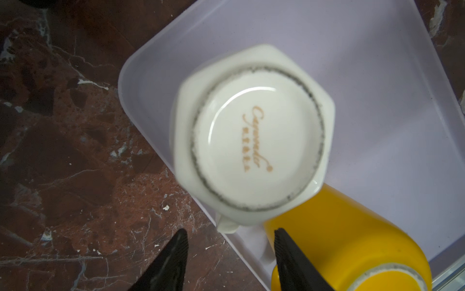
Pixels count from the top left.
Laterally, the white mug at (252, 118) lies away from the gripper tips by 0.008 m right.
